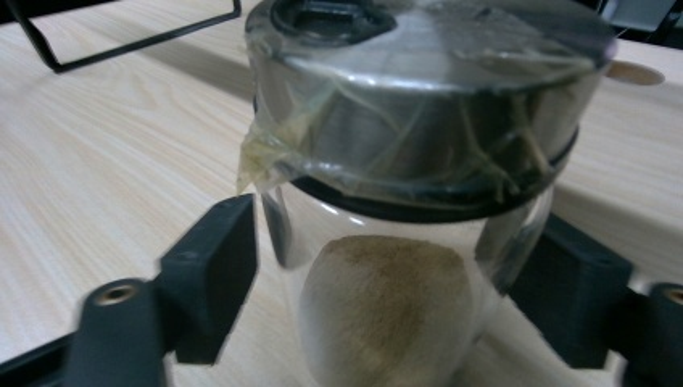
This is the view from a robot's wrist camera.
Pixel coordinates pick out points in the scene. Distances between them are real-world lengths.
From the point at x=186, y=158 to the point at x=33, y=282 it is 0.10 m.
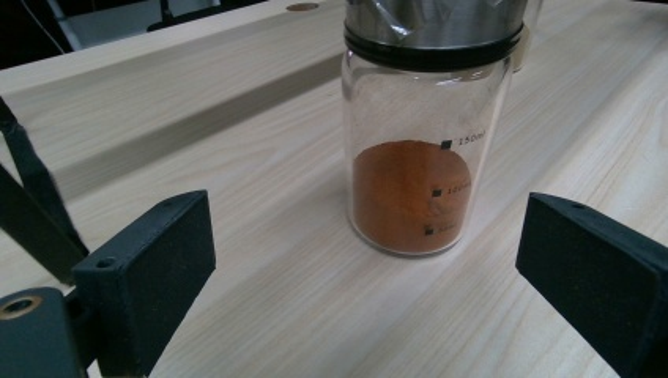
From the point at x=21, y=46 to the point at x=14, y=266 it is 1.96 m.
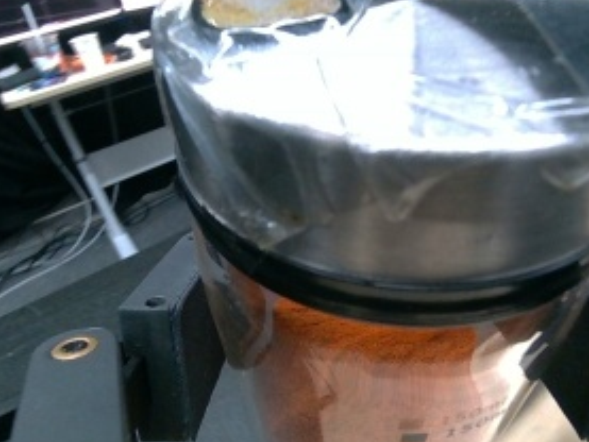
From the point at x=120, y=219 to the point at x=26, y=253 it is 0.39 m.
